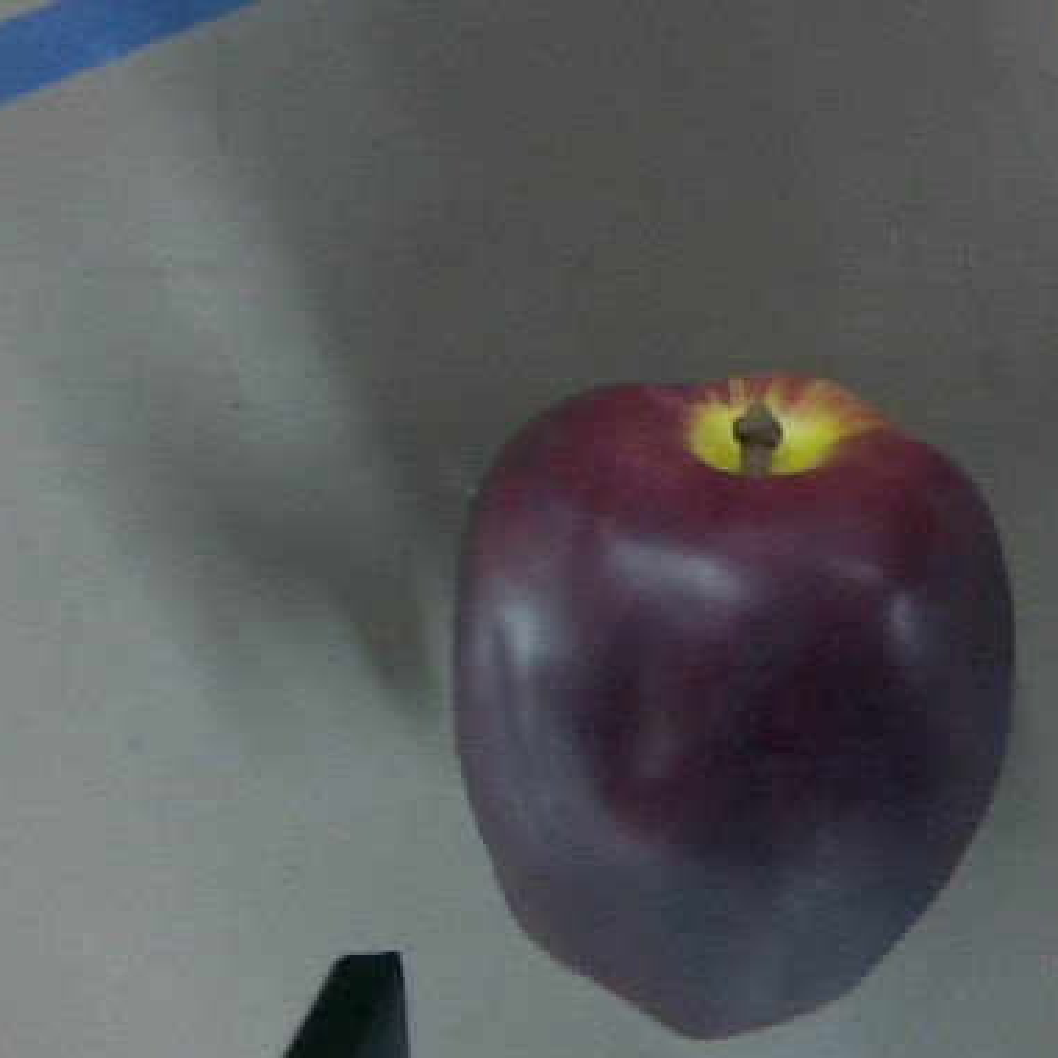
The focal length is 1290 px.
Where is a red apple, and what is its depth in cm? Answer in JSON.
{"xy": [734, 609], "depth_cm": 14.7}
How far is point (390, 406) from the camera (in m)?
0.198
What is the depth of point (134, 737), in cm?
20.3
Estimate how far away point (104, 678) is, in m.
0.201
